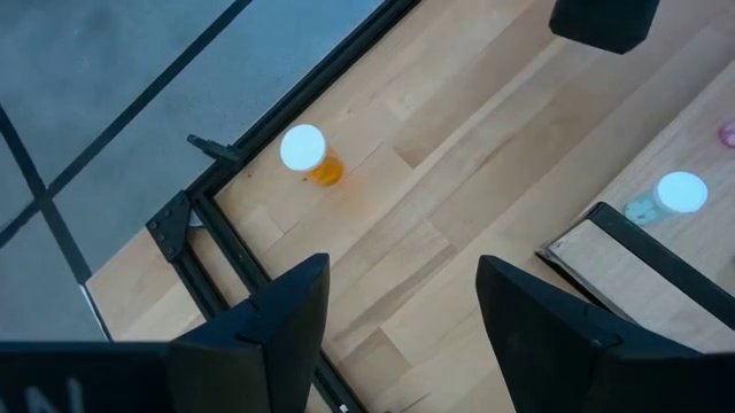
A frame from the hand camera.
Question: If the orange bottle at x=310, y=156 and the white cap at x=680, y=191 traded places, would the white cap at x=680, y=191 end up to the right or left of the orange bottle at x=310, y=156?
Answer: left

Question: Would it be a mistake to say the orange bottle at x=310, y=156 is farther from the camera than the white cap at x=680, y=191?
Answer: no

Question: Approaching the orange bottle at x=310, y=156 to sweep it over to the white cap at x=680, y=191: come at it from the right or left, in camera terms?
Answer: left

